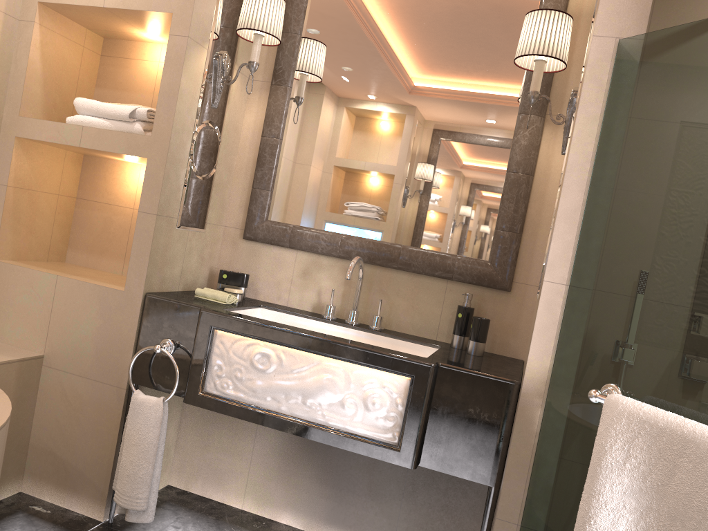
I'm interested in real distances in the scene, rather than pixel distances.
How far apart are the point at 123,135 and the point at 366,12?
1.08 meters

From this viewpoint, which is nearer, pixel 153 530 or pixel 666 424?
pixel 666 424

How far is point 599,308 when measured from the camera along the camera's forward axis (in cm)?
374

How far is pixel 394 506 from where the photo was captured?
7.71ft

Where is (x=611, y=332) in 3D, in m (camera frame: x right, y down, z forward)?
(1.55, 0.40, 3.70)

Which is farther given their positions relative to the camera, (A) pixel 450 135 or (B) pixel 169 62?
(A) pixel 450 135

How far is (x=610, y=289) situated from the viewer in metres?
3.76

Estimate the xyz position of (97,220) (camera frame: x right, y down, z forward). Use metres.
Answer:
(-1.13, -0.20, 2.71)

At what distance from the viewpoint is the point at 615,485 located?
1.25m

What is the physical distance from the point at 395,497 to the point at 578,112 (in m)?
1.56

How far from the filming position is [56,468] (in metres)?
2.29

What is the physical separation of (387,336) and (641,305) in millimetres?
2111

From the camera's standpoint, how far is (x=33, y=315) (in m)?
2.33

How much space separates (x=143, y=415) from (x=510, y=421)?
1.21m

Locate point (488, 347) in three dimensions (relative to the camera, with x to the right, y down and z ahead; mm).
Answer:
(513, 313, 2340)

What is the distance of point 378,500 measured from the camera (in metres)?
2.37

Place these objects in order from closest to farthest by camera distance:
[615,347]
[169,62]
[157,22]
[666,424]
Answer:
[666,424], [169,62], [157,22], [615,347]

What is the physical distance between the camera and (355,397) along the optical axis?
195cm

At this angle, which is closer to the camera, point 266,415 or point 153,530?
point 266,415

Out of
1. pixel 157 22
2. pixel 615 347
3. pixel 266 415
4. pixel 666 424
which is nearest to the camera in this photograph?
pixel 666 424

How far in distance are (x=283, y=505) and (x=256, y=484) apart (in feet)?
0.45

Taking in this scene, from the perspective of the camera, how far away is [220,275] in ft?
8.28

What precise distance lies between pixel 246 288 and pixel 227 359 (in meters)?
0.52
